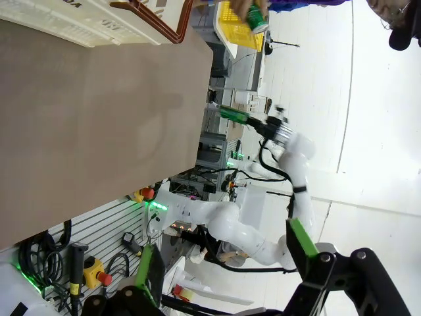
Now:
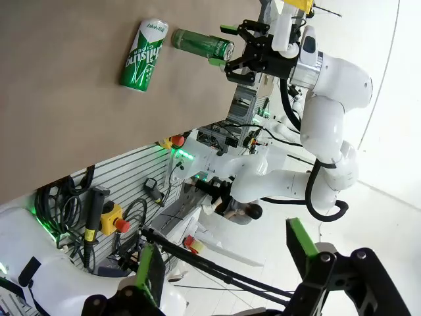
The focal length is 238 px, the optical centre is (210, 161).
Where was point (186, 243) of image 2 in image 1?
[175, 292]
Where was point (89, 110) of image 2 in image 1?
[56, 171]
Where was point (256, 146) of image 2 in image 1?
[235, 188]
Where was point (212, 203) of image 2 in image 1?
[200, 251]
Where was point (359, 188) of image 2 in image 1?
[344, 209]
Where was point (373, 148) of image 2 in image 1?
[351, 167]
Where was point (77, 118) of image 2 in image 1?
[46, 179]
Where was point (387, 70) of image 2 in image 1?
[351, 88]
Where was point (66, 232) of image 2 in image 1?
[50, 285]
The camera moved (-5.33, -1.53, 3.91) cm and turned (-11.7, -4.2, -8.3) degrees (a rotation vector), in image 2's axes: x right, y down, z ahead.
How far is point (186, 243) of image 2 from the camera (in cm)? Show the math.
Match in image 1: (175, 292)
Lens distortion: too large to triangulate
Depth by eye ≈ 130.9 cm
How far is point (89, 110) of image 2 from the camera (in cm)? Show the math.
Match in image 1: (56, 171)
Lens distortion: too large to triangulate
Depth by eye ≈ 36.1 cm
